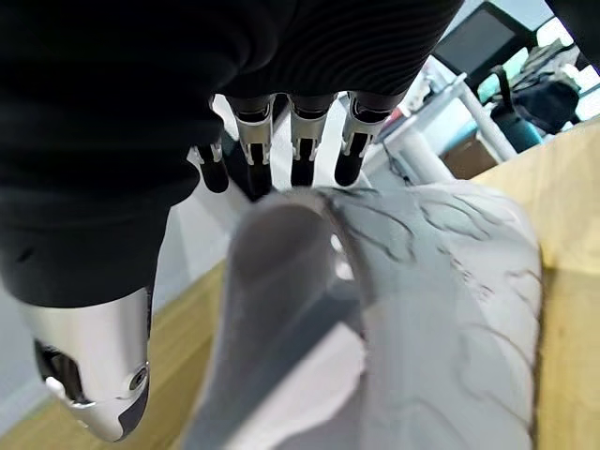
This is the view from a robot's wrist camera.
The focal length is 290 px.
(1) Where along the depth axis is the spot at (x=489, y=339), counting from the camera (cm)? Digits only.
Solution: 8.7
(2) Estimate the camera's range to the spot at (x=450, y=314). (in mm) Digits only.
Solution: 86
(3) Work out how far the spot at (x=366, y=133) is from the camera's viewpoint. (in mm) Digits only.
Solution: 136
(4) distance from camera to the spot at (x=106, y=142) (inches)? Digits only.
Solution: 1.9
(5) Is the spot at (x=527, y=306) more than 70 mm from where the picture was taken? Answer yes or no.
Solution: Yes
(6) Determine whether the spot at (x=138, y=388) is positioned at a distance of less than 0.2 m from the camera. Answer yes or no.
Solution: Yes
